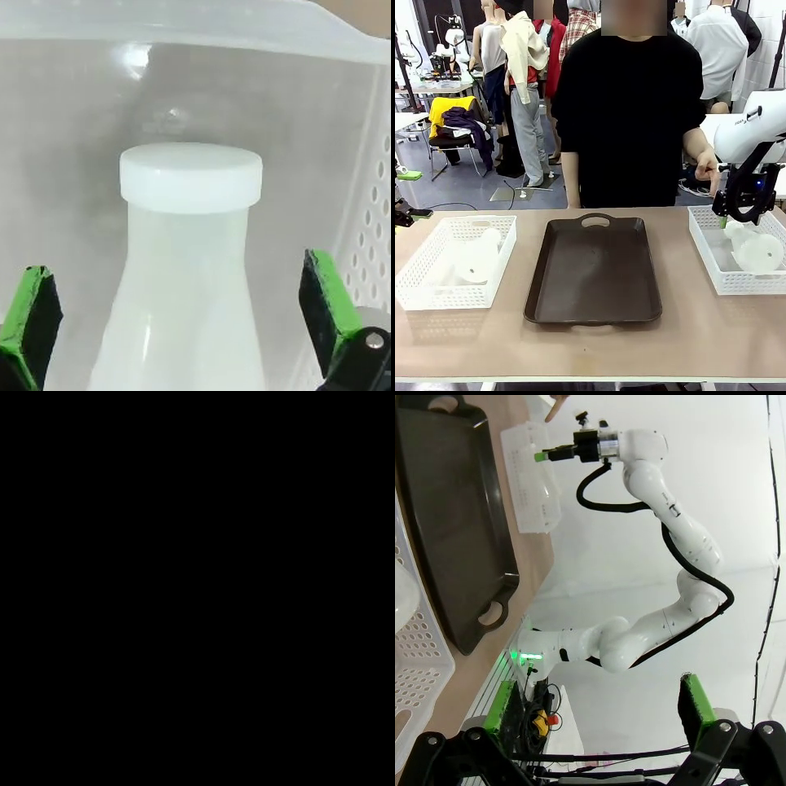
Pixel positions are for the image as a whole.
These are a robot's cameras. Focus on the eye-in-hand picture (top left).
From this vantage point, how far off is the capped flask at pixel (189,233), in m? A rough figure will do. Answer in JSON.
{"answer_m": 0.14}
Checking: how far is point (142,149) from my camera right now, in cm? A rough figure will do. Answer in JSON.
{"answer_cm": 17}
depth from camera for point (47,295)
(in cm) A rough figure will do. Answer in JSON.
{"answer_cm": 13}
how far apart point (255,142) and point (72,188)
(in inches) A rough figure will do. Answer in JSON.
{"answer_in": 3}
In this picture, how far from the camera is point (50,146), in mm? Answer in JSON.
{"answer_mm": 181}
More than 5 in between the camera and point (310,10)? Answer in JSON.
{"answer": false}
